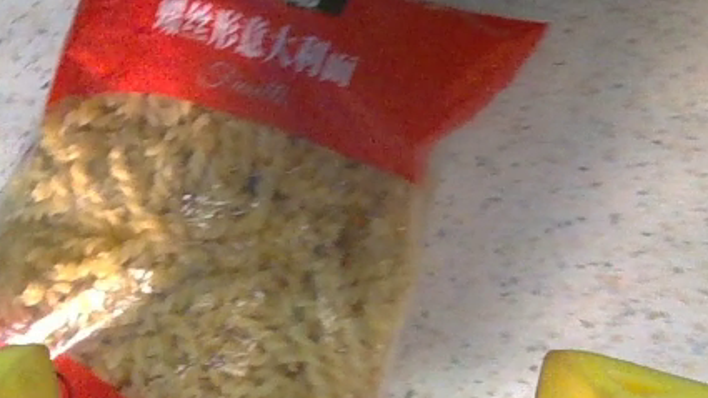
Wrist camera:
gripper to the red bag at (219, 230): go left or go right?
Left.
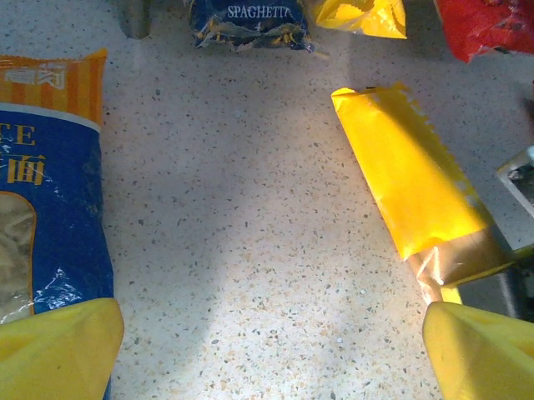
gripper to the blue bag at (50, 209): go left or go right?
Left.
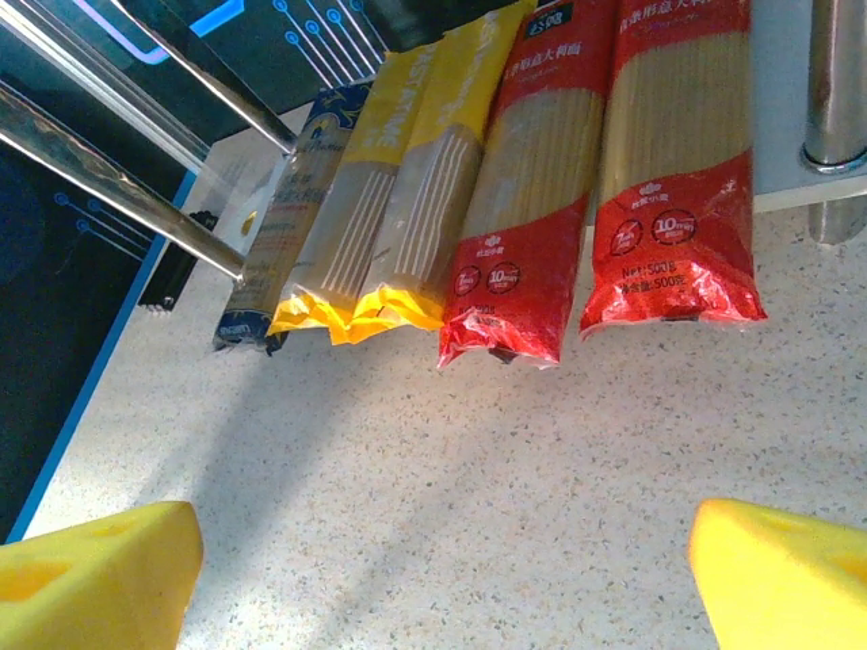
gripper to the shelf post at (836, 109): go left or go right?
Right.
